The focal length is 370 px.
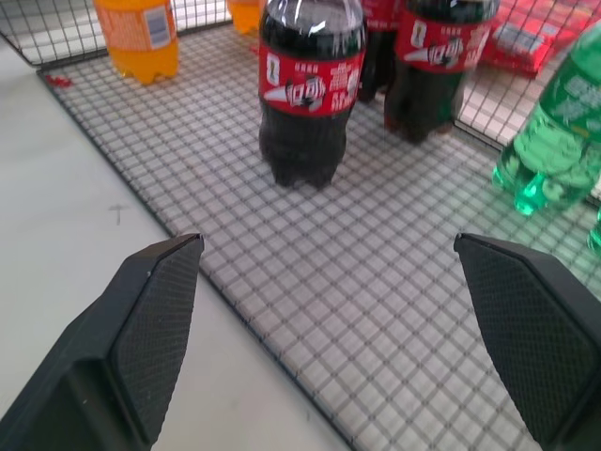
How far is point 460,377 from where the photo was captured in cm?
19.8

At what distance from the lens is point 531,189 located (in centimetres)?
25.7

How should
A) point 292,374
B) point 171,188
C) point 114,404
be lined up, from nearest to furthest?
point 114,404, point 292,374, point 171,188

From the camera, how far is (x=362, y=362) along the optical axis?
199mm

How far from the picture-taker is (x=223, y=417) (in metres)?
0.174

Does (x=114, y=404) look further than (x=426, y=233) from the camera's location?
No

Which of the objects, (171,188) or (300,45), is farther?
(171,188)

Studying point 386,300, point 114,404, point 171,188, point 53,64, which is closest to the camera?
point 114,404

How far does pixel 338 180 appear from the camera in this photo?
290mm

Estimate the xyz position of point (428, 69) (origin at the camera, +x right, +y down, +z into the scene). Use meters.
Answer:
(0.095, -0.113, 0.266)

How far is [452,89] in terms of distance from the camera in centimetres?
28.4

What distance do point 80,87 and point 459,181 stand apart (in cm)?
35.3

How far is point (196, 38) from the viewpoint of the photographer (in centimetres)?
42.7

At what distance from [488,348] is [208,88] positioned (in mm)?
348

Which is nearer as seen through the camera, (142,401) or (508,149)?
(142,401)

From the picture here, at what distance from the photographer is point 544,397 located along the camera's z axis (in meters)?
0.067

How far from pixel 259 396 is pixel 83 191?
0.622 feet

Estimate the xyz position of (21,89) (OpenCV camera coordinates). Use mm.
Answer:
(-254, -125, 338)

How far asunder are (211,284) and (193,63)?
27.5 centimetres

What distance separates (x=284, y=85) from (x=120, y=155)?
15.6 centimetres

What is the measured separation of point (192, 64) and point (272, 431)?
36.0 cm

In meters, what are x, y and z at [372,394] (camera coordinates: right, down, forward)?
(0.039, 0.086, 0.188)

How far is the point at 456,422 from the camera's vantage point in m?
0.182
